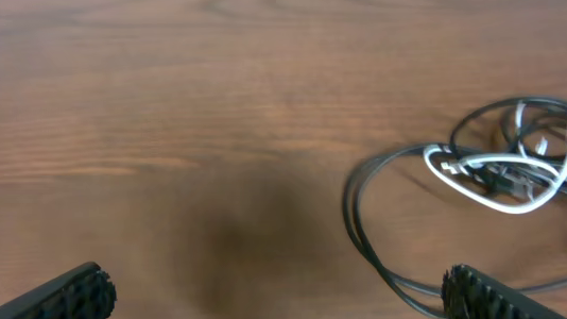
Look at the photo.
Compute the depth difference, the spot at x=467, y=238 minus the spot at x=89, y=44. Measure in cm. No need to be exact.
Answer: roughly -13 centimeters
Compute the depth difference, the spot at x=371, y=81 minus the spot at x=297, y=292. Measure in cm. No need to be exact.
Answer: roughly 12 centimeters
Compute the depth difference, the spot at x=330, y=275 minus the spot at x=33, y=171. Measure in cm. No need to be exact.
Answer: roughly -5 centimeters
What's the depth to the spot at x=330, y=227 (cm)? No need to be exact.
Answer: roughly 30 centimeters
